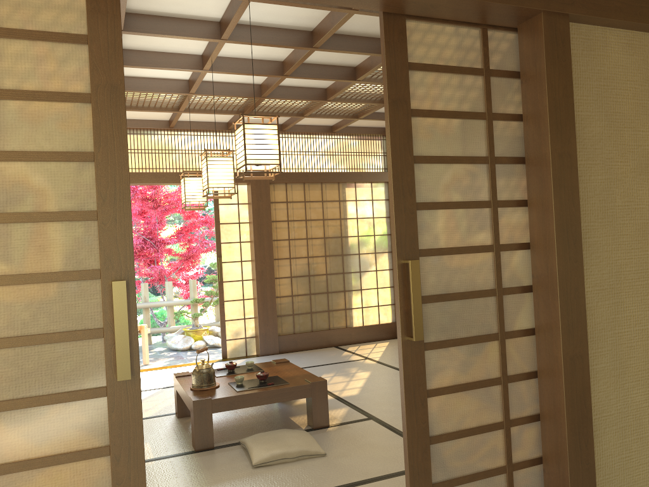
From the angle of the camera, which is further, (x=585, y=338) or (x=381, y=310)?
(x=381, y=310)

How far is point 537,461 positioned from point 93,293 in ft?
6.16

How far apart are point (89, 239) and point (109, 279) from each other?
14 cm

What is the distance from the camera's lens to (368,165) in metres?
7.96

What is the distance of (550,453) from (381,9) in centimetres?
186

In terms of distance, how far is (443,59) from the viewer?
223 centimetres

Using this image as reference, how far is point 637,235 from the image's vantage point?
7.99ft

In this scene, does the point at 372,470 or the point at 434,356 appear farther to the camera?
the point at 372,470

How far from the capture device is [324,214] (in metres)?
7.68

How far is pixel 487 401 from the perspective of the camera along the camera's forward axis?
227 cm

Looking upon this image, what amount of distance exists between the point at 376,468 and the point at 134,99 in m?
4.42

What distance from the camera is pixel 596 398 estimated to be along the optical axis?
91.3 inches

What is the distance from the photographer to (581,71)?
2.33 m

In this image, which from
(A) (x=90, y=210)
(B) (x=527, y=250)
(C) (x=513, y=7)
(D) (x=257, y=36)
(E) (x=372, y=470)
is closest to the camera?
(A) (x=90, y=210)

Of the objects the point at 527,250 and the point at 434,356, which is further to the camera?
the point at 527,250

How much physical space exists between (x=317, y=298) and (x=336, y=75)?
3.31m

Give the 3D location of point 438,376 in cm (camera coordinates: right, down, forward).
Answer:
(44, 52, 218)

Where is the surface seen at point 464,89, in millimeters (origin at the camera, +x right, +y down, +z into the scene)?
(566, -620, 2266)

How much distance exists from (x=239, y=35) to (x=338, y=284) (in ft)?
13.9

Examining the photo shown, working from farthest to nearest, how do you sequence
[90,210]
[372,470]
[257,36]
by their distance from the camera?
[257,36]
[372,470]
[90,210]

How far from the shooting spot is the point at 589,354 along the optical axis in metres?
2.31

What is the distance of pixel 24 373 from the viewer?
5.38 feet

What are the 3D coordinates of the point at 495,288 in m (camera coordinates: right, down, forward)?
(0.70, 0.18, 2.29)
